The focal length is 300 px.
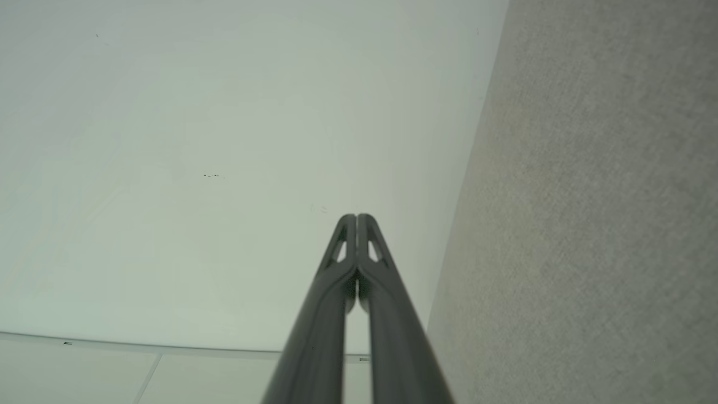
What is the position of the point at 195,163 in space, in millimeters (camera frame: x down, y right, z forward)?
(-84, -353, 638)

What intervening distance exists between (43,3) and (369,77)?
56.2cm

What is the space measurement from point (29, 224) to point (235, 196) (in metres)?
0.53

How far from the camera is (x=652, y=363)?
5.24 inches

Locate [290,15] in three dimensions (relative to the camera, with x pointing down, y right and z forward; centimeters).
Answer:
(-30.2, -11.1, 48.1)

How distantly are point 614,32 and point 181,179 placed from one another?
2.423 ft

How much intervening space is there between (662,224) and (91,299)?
3.931 ft

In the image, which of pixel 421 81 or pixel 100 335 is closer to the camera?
pixel 421 81

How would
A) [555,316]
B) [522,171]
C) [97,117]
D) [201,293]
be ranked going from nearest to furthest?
[555,316] → [522,171] → [97,117] → [201,293]

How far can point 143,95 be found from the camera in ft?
1.81

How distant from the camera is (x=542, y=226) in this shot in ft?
0.69

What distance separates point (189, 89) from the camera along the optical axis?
548 millimetres

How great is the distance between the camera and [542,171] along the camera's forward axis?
21.2 centimetres

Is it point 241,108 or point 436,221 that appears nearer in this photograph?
point 241,108

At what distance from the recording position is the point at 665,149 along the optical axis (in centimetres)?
12.9

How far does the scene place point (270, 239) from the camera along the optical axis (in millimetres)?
761

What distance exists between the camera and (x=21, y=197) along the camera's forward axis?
654 mm

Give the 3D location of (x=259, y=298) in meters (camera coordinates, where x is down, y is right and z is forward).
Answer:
(0.288, -0.300, 0.885)

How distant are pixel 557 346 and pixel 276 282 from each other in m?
0.76

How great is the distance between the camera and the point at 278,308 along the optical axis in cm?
91.1

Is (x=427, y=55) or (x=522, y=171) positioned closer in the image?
(x=522, y=171)

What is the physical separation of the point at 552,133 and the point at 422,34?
374 millimetres

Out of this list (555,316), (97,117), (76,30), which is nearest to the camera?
(555,316)
